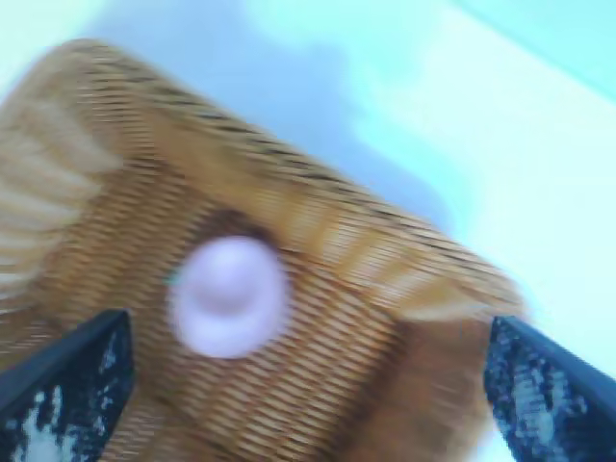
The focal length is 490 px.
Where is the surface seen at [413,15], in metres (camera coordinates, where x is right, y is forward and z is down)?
(0.068, 0.331, -0.136)

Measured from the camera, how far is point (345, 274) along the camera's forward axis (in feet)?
1.002

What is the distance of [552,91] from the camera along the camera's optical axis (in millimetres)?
308

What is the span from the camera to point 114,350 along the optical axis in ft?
0.359

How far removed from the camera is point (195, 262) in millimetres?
307

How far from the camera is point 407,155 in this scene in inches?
12.58

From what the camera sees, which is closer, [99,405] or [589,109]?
[99,405]

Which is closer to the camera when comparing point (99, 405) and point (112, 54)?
point (99, 405)

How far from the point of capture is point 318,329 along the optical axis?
0.310 metres

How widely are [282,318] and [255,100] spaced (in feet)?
0.476

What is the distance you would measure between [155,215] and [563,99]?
266 millimetres

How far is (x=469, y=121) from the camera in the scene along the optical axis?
31.8 cm

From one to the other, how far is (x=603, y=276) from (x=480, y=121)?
117 millimetres

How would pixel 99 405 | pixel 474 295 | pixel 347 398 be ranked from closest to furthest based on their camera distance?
1. pixel 99 405
2. pixel 474 295
3. pixel 347 398

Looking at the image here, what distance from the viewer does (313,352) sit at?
12.16 inches

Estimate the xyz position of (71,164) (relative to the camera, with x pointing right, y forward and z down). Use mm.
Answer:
(-141, 292, -33)

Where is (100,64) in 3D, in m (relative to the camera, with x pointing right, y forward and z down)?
(-0.104, 0.247, -0.077)

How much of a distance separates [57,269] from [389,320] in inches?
8.42

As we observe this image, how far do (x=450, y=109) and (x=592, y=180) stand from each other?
0.311 ft

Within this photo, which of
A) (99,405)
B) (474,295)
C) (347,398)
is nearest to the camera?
(99,405)

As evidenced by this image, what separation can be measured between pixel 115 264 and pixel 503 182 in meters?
0.249

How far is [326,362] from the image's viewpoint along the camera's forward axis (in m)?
0.308
